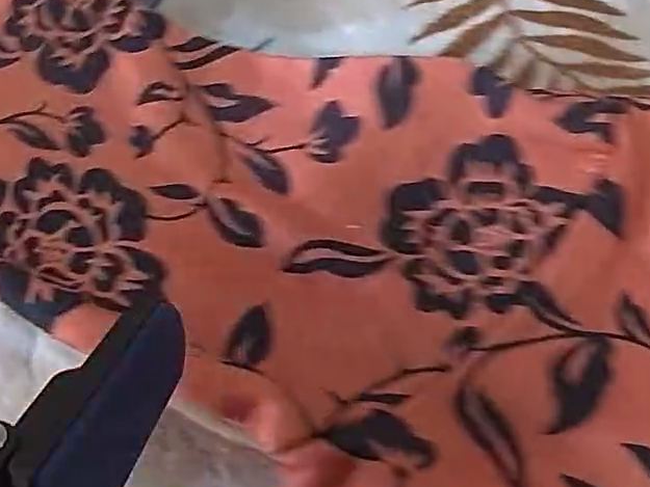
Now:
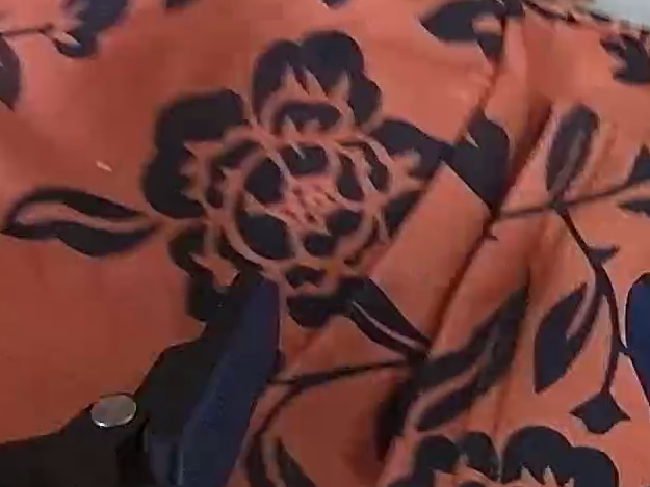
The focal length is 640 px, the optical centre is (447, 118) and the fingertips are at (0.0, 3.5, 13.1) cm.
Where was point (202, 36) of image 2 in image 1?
[410, 145]
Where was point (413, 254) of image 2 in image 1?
[565, 266]
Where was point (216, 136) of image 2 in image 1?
[426, 207]
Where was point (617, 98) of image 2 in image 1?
out of view
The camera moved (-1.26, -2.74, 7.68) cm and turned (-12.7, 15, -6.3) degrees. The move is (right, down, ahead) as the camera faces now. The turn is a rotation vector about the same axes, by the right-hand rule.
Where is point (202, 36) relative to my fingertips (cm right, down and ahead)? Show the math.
Same point in image 1: (410, 145)
Lens distortion: too large to triangulate
Depth by eye ≈ 14.9 cm
Right of the camera ≈ -6.1 cm
Down from the camera ≈ -2.0 cm
Offset = (right, down, depth) - fingertips = (-6.1, -2.0, 14.9) - (0.0, 3.5, 13.1) = (-6.1, -5.5, 1.8) cm
Between the fingers? no
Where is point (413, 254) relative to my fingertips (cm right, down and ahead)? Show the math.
Same point in image 1: (565, 266)
Lens distortion: small
Corrected for the turn = (565, 266) rotated by (12.7, -15, 6.3) degrees = (386, 123)
Disparity in y = 123 - 254 = -131 px
Pixels from centre = 123 - 118 = 5 px
Depth = (focal length · move down - pixels from centre · move ahead) / disparity = (640 · (-2.74) - 5 · 7.68) / (-131) = (-1753.6 - 38.4) / (-131) = -1792 / (-131) = 13.7 cm
Right of the camera = (x - centre x) · depth / focal length = (413 - 447) · 13.7 / 640 = -0.7 cm
Down from the camera = (y - centre y) · depth / focal length = (254 - 118) · 13.7 / 640 = 2.9 cm
Offset = (right, down, depth) - fingertips = (-0.7, 2.9, 13.7) - (0.0, 3.5, 13.1) = (-0.7, -0.6, 0.6) cm
Between the fingers? maybe
